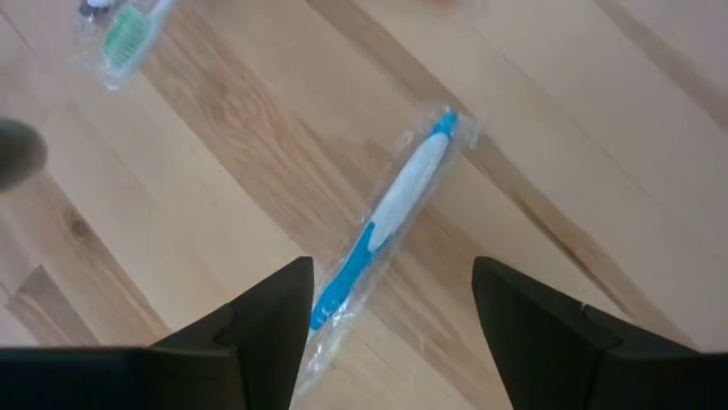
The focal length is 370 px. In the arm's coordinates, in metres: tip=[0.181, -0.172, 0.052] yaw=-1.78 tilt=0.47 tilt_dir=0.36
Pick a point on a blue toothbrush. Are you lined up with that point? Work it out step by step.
Blue toothbrush: pixel (391, 222)
Going straight down, the gripper lands at: (426, 255)
Error right in the image ≈ -0.013 m
Error up in the image ≈ 0.015 m
Image right, in the arm's axes = (cos(yaw), sin(yaw)) = (cos(-1.78), sin(-1.78)) = (-0.208, -0.978)
Image up, in the arm's axes = (-sin(yaw), cos(yaw)) = (0.978, -0.208)
Move = error right · image right + error up · image up = -0.013 · (-0.208, -0.978) + 0.015 · (0.978, -0.208) = (0.017, 0.010) m
New position = tip + move = (0.181, -0.172) + (0.017, 0.010) = (0.198, -0.162) m
Distance to move = √(0.017² + 0.010²) = 0.01972 m
Lined up (within 0.02 m)? 0.01972 < 0.02, so yes
